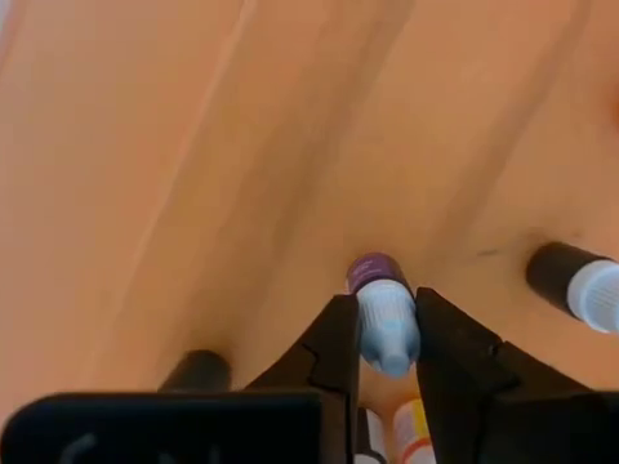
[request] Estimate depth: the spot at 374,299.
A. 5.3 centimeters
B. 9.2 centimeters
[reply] B.
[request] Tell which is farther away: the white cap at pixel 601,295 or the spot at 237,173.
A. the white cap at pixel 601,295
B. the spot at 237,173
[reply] B.
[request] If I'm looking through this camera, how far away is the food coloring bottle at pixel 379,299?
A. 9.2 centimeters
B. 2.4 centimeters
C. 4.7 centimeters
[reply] A.
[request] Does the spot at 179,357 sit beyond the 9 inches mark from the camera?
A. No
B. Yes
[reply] A.
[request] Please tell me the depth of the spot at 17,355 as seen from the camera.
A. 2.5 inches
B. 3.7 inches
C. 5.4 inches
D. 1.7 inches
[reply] C.
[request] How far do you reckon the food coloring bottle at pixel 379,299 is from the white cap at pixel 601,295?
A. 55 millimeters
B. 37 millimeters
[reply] A.
